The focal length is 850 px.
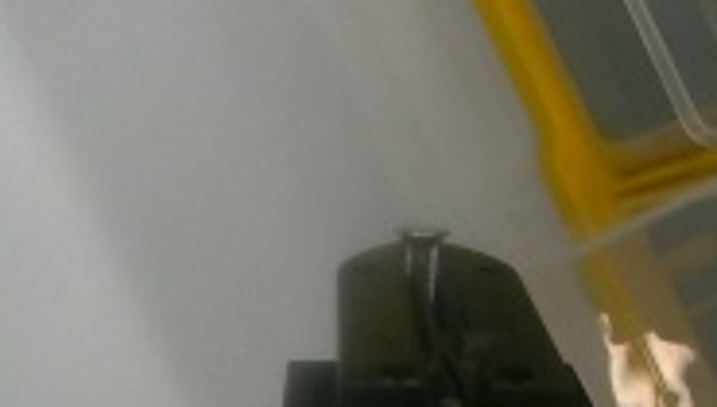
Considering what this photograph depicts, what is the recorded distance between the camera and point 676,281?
232 millimetres

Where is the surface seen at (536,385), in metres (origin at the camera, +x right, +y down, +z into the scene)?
(0.017, 0.017, 0.078)

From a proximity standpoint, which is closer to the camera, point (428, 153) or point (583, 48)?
point (583, 48)

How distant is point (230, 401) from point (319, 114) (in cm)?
8.9

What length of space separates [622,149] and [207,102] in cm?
11.8

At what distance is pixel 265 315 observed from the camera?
246mm

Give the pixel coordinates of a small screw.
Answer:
(416, 246)

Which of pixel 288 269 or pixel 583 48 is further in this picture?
pixel 288 269

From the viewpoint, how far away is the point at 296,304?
0.25 metres

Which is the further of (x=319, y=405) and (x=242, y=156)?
(x=242, y=156)

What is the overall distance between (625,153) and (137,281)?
0.14m

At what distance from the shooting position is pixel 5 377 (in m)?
0.23

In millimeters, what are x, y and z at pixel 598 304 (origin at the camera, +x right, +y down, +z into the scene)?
(73, 31, 256)

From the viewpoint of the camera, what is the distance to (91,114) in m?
0.25

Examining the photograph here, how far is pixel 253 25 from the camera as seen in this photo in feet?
0.84

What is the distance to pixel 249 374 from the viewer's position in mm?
243

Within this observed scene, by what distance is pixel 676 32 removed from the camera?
16.6cm
